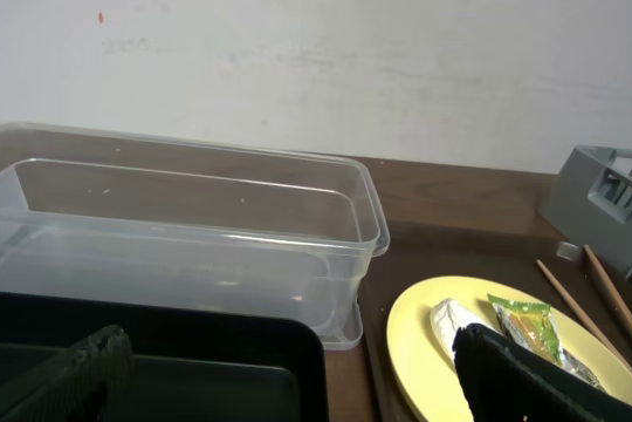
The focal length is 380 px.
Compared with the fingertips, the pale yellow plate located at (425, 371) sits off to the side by 10 cm to the right.
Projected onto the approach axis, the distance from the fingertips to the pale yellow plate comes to 13 cm.
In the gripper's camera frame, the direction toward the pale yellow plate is down.
